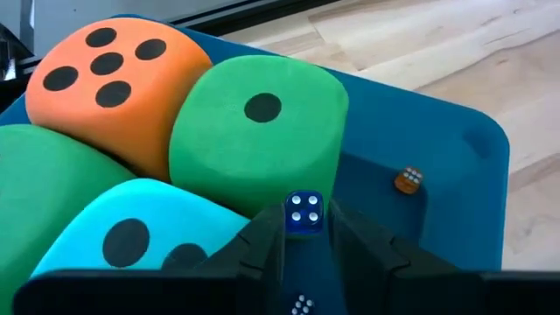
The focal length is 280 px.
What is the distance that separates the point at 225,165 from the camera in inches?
4.73

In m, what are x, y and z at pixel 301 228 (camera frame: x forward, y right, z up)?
(0.105, 0.007, -0.025)

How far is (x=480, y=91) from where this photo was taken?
239 mm

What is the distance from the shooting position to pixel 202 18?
26.4 centimetres

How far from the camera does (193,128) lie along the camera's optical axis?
0.424 feet

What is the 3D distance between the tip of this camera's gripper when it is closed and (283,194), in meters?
0.016

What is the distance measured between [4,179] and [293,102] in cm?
12.9

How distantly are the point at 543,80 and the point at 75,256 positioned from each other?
1.143 ft

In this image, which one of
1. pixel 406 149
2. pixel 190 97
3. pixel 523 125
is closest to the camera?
pixel 190 97

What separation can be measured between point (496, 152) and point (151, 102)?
0.174 metres

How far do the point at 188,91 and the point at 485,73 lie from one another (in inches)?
9.93

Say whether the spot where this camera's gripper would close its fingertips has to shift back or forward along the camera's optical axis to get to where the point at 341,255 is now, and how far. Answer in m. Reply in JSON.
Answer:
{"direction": "back", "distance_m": 0.020}

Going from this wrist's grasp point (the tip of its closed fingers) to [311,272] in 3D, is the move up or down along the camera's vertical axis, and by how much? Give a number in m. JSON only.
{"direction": "down", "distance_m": 0.051}

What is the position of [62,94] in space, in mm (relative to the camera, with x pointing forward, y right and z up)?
(139, -109, 33)

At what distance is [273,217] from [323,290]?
0.352 ft

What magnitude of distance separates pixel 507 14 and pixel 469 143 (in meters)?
0.223

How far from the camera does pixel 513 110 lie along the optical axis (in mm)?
229

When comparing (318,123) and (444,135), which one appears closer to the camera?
(318,123)

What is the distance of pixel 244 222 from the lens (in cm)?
11.2

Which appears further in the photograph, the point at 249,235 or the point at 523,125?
the point at 523,125

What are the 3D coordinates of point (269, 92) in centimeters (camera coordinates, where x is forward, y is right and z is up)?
(13.7, -0.6, 3.3)

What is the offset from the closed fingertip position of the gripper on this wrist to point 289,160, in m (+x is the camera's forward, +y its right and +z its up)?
(0.011, -0.007, 0.019)

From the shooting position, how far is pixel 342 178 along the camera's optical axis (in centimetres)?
20.4

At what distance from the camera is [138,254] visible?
102 mm

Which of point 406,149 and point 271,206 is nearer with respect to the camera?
point 271,206

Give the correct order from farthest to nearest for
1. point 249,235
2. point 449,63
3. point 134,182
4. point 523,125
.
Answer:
point 449,63, point 523,125, point 134,182, point 249,235

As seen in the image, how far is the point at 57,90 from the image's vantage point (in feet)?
0.459
